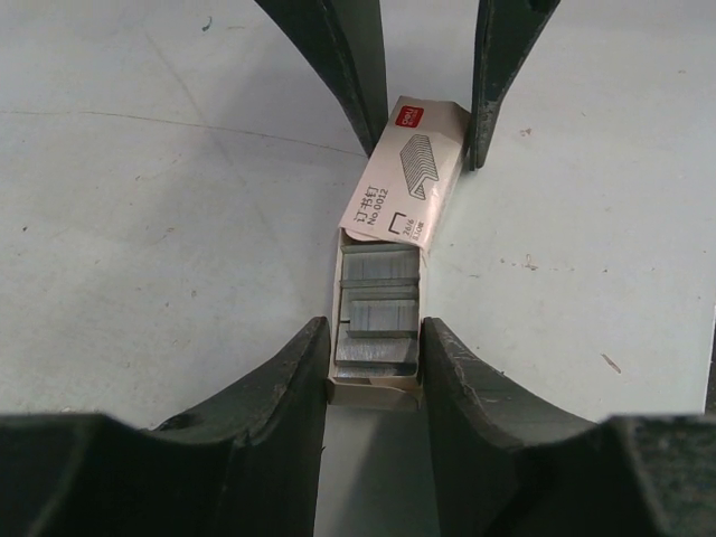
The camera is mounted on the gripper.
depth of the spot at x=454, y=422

Roughly 0.080 m.

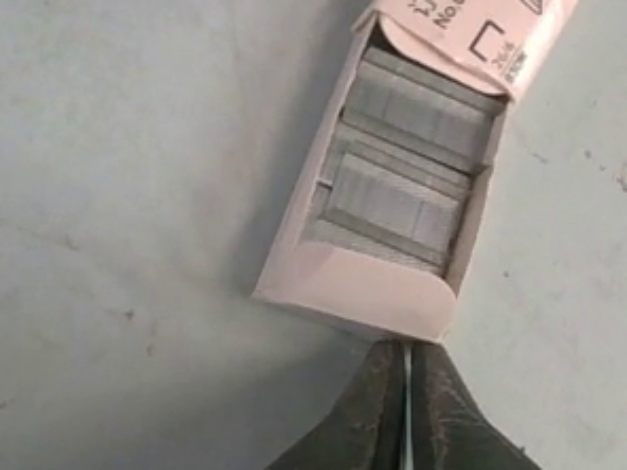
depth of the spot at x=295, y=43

Roughly 0.166 m.

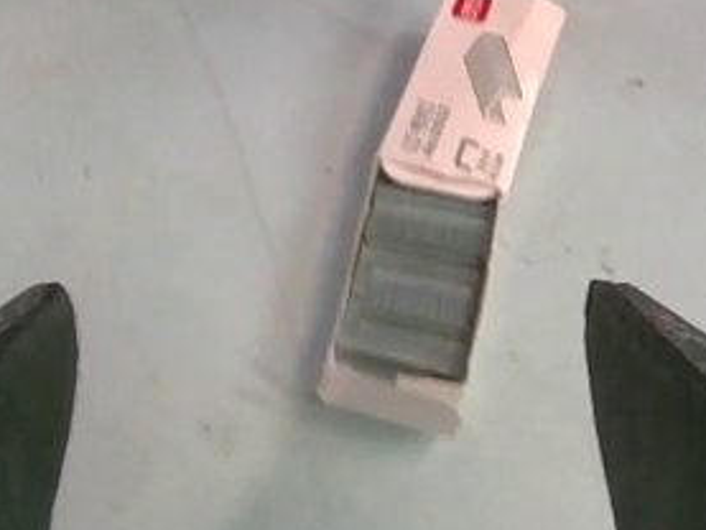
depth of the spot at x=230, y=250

Roughly 0.244 m.

